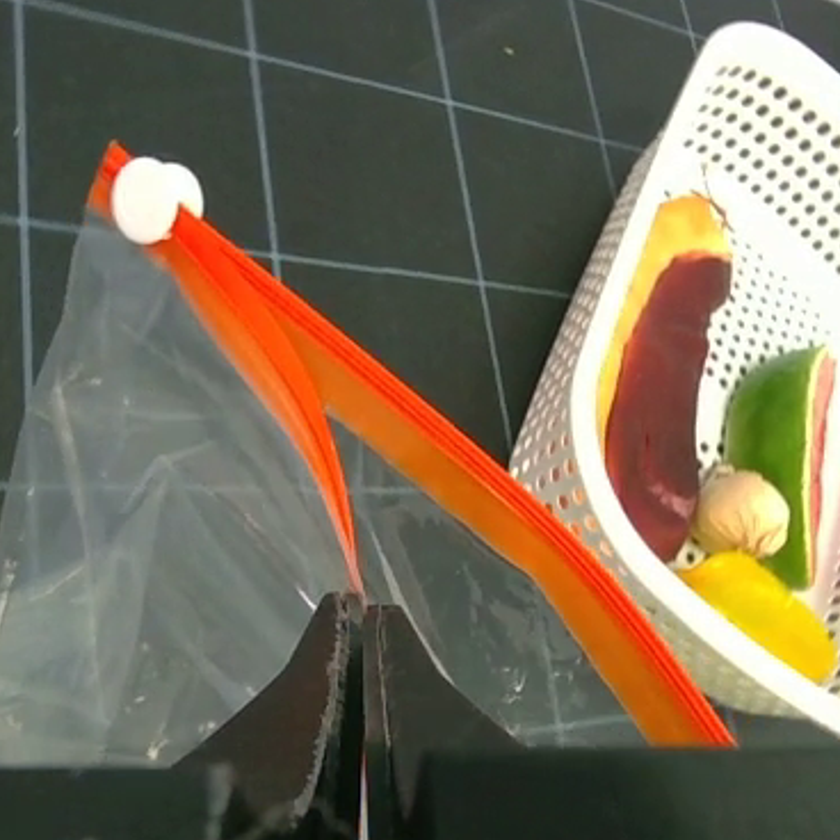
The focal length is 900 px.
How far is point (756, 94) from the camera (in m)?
0.494
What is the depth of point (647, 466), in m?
0.417
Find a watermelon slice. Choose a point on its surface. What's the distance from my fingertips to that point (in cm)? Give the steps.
Where the fingertips would meet: at (363, 628), depth ≈ 14.9 cm
Watermelon slice: at (779, 405), depth ≈ 46.0 cm
Ahead = object depth − fingertip depth = 46.0 − 14.9 = 31.1 cm
Right of the fingertips ≈ 20.8 cm
Down from the fingertips ≈ -7.7 cm
Straight-line distance = √(ahead² + right² + down²) = √(31.1² + 20.8² + (-7.7)²) = 38.2 cm
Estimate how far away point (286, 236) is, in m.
0.398
